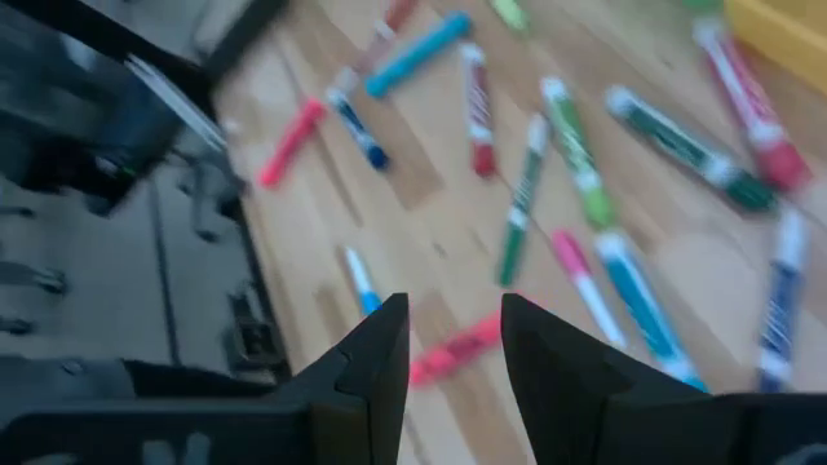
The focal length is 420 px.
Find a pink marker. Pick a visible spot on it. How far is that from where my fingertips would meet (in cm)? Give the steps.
Where the fingertips would meet: at (456, 307), depth ≈ 10.9 cm
Pink marker: at (303, 124), depth ≈ 47.7 cm
Forward = object depth − fingertip depth = 47.7 − 10.9 = 36.8 cm
Right of the fingertips ≈ -13.8 cm
Down from the fingertips ≈ -14.5 cm
Straight-line distance = √(forward² + right² + down²) = √(36.8² + (-13.8)² + (-14.5)²) = 41.9 cm
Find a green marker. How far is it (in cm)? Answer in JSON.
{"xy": [564, 115], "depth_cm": 30.5}
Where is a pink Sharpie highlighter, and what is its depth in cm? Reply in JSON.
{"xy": [455, 353], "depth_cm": 30.7}
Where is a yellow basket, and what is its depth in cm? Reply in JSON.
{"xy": [779, 25], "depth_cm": 21.2}
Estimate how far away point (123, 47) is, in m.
0.536
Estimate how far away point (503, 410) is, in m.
0.292
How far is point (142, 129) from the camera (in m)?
0.689
